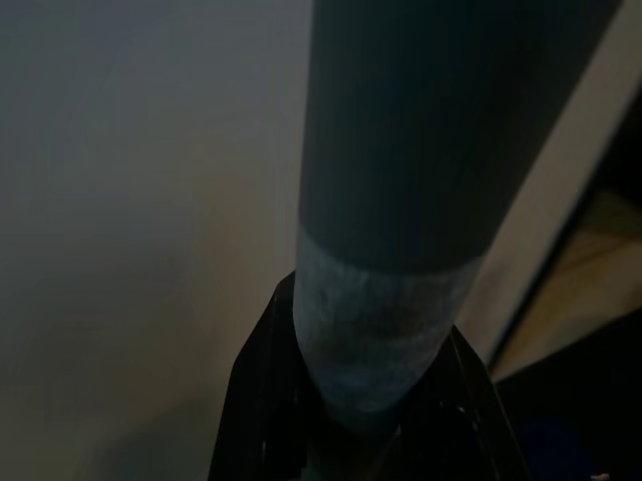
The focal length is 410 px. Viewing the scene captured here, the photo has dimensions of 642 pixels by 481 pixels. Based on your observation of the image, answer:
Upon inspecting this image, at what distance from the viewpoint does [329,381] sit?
0.062 metres

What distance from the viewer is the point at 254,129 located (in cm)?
23.1

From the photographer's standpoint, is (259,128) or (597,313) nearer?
(259,128)

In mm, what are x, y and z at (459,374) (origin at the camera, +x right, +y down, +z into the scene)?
(21, 21, 65)

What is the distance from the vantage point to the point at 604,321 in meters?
0.846

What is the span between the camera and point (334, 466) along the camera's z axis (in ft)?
0.244

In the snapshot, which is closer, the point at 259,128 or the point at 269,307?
the point at 269,307

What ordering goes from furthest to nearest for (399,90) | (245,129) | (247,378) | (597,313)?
(597,313), (245,129), (247,378), (399,90)

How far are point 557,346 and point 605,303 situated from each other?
12.5 cm

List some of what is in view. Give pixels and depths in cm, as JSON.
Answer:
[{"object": "handle", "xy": [401, 301], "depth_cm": 5.2}]

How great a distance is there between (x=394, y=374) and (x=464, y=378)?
0.013 metres

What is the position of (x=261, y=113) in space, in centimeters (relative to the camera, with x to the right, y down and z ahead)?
(-3.5, -7.0, 22.7)

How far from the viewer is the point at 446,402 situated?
0.198 feet

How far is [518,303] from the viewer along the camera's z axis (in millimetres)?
610

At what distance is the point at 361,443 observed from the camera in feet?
0.231

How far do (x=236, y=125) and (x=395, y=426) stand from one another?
19.0cm

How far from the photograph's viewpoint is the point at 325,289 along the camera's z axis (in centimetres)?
5.4
